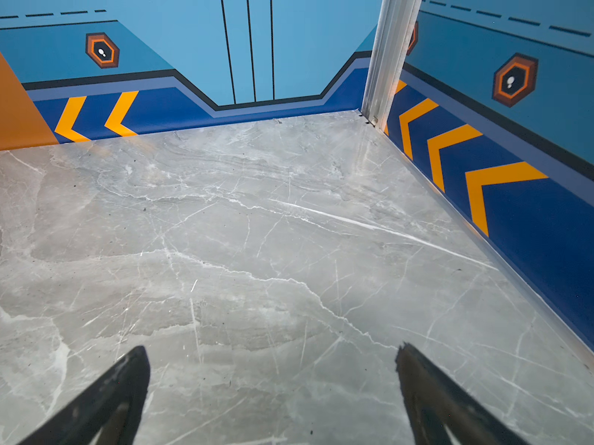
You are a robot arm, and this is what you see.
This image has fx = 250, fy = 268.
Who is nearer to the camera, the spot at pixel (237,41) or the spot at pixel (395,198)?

The spot at pixel (395,198)

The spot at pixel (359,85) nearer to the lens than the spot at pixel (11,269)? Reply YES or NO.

NO

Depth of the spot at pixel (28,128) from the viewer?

380 mm

